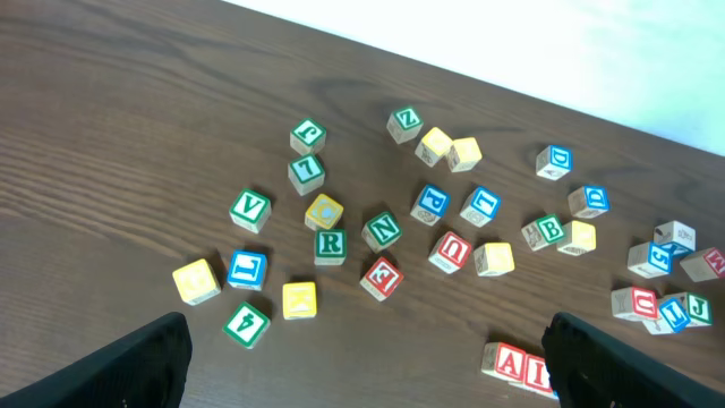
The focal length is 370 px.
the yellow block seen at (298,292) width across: 1.1 inches
